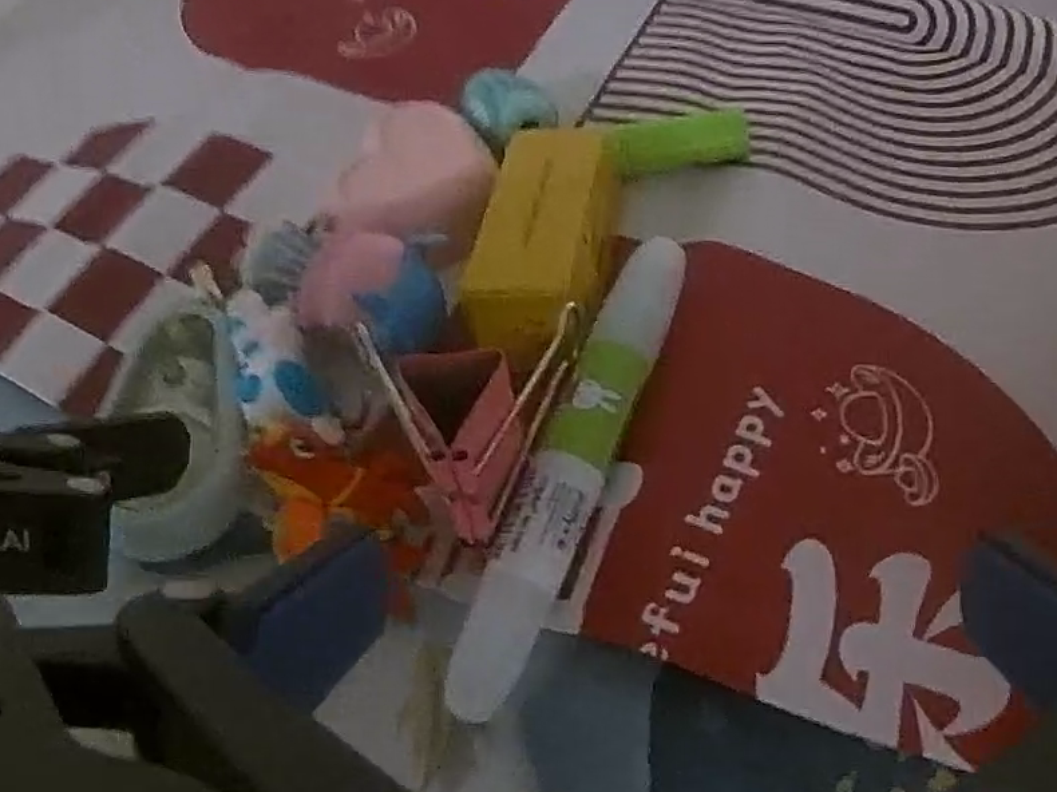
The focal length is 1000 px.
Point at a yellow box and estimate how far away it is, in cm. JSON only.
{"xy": [541, 254], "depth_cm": 27.2}
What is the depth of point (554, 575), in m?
0.225
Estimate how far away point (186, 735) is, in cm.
6.7
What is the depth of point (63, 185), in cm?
33.8
